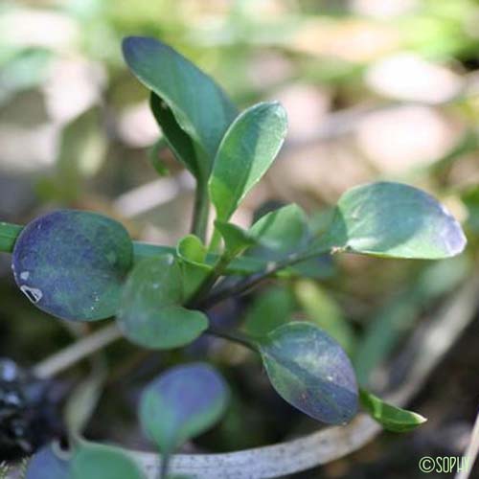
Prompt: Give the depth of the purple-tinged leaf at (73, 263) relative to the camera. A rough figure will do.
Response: Around 15 cm.

